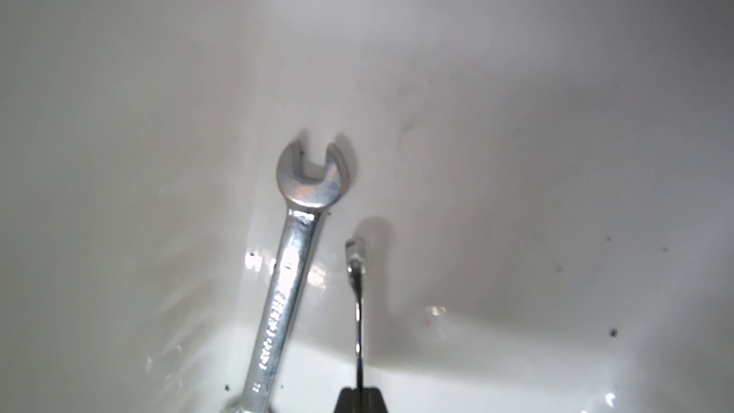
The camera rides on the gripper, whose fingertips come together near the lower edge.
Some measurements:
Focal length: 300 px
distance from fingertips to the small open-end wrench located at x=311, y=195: 63 mm.
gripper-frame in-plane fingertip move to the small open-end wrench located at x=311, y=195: Left: 13 mm, then up: 58 mm.
